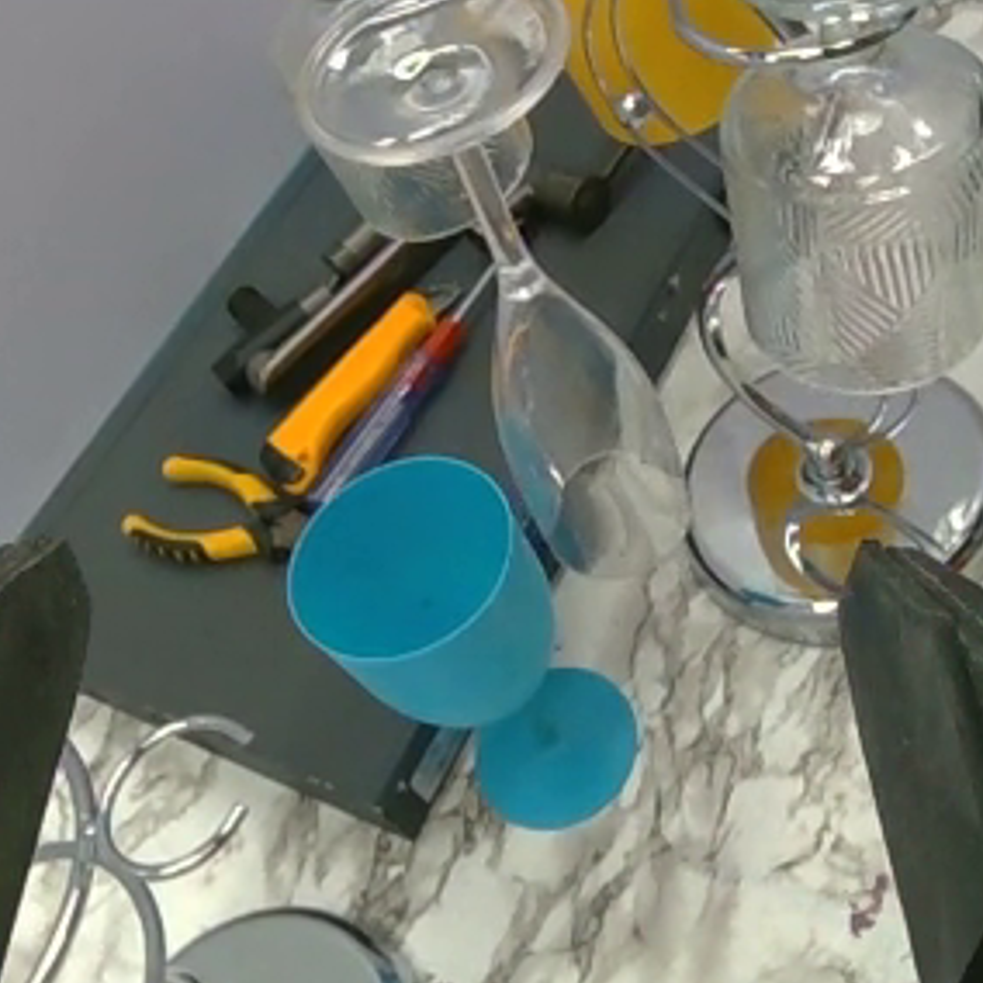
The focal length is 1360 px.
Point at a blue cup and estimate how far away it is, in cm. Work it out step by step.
Location: (413, 583)
Endpoints: (331, 498), (538, 682)
Span in the image = √((538 − 331)² + (682 − 498)²) = 277 px
Physical span ≈ 10.1 cm
Distance from the camera = focal length × physical span / span in the image = 1360 × 10.1 / 277 = 49.6 cm
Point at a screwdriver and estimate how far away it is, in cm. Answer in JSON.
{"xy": [382, 434], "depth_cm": 66.5}
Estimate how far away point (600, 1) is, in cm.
43.6
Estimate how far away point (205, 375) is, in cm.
76.0
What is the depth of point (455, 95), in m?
0.33
